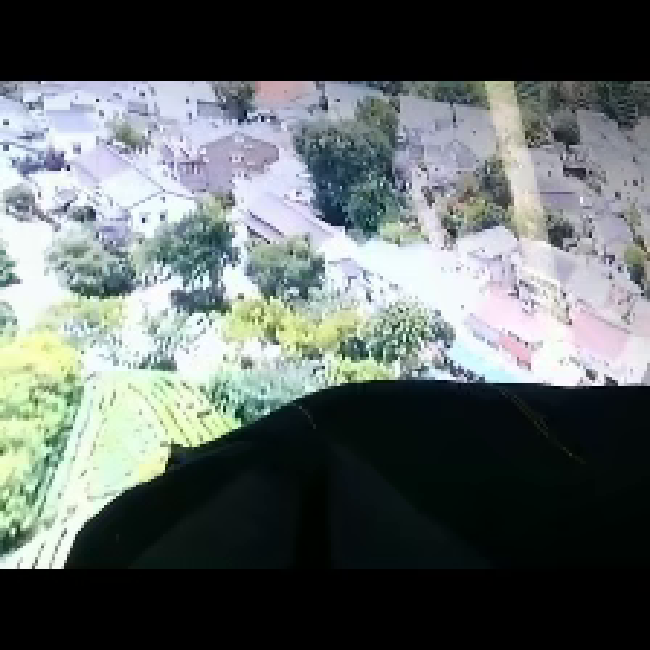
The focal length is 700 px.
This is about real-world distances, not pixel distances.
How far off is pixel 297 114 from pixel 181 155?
0.280 feet

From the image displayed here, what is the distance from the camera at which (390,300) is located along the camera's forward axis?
16.09 inches

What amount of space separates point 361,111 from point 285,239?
12.0 cm

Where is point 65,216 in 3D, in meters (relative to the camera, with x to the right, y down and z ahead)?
(-0.126, -0.064, 0.369)

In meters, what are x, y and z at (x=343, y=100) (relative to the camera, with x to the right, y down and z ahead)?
(0.027, -0.157, 0.462)

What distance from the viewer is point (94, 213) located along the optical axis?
1.229 feet

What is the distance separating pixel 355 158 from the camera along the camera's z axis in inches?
17.60

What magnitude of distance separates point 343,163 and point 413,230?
0.201ft

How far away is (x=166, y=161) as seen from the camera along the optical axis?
40.3cm

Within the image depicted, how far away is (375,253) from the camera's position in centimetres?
42.1

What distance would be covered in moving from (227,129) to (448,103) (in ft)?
0.547

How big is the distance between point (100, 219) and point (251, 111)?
0.124 metres

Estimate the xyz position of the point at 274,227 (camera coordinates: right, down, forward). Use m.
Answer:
(-0.017, -0.063, 0.405)

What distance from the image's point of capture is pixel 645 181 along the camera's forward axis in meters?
0.525

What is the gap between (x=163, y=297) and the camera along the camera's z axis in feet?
1.195

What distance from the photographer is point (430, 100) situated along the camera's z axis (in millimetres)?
487

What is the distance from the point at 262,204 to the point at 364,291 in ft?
0.258

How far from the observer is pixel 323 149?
442mm
